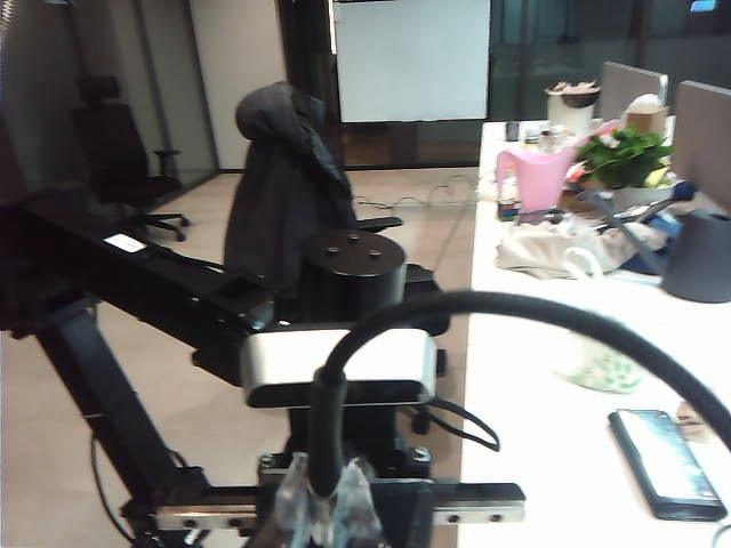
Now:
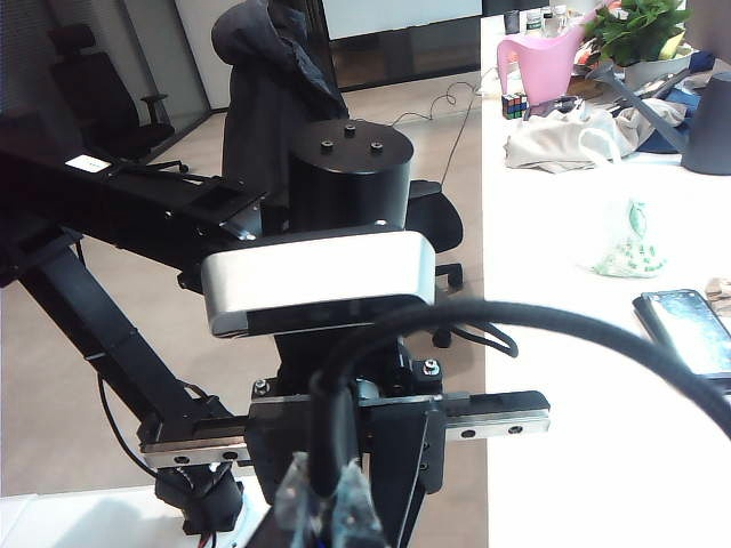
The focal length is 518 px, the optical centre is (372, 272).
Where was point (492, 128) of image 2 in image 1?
[486, 227]
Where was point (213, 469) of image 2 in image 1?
[185, 542]
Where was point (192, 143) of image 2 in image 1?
[196, 198]
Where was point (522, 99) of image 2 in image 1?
[515, 205]
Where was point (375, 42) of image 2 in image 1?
[383, 129]
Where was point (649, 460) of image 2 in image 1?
out of view
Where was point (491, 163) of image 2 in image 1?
[482, 261]
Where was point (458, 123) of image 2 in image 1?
[454, 214]
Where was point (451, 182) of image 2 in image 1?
[443, 268]
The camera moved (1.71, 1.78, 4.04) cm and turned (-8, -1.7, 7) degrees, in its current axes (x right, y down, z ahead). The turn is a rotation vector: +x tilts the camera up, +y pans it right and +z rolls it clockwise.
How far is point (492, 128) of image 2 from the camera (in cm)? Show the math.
In image 1: (486, 227)
Lens distortion: small
Corrected for the turn = (486, 227) rotated by (8, 1.7, -7) degrees = (494, 137)
Disparity in y = 137 - 128 = 9 px, too small to triangulate
Depth by eye: about 148.4 cm
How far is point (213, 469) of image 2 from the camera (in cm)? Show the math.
In image 1: (185, 542)
Lens distortion: small
Corrected for the turn = (185, 542) rotated by (8, 1.7, -7) degrees = (241, 472)
Disparity in x = 241 - 213 = 28 px
Pixels from centre = 241 - 372 = -131 px
Depth = (focal length * move right - pixels from centre * move ahead) / disparity = (518 * 1.71 - (-131) * 4.04) / 28 = (885.78 - (-529.24)) / 28 = 1415.02 / 28 = 50.5 cm
